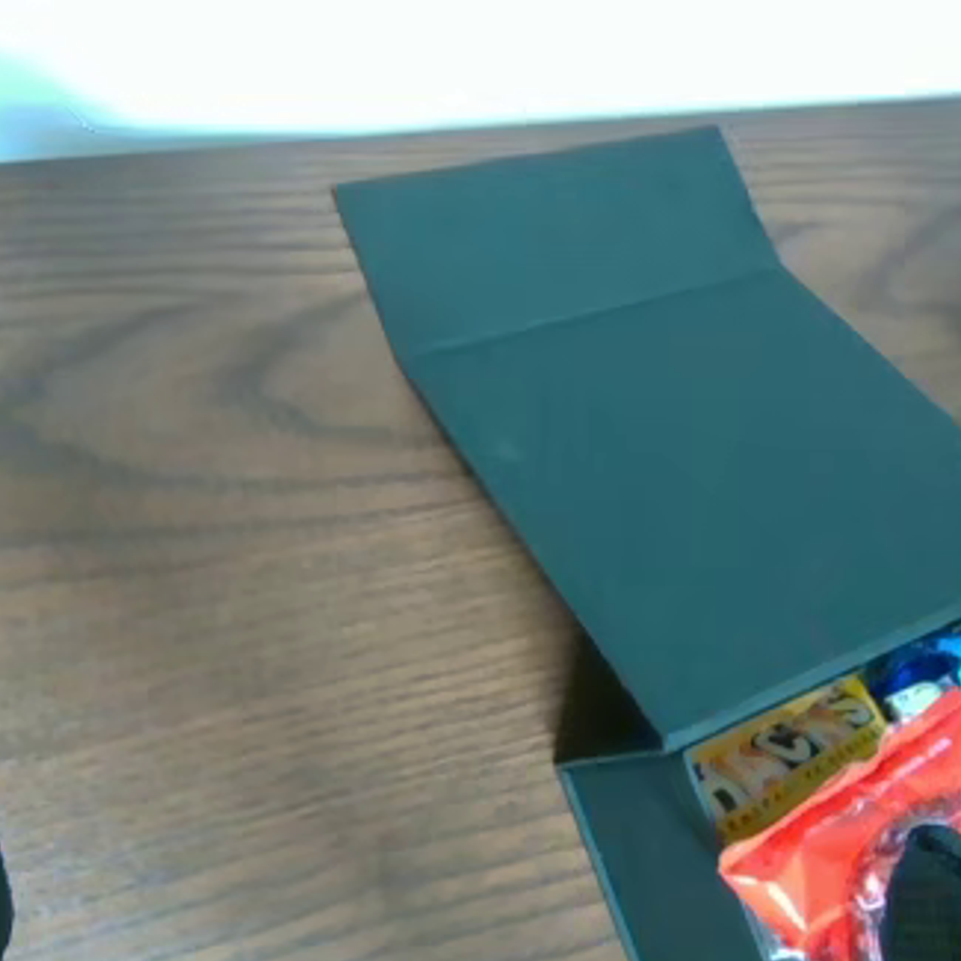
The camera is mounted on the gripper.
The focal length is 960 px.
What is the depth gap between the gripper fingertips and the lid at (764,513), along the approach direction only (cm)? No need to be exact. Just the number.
24
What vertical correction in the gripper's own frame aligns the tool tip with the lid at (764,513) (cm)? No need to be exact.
down 7
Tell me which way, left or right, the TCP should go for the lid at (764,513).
right
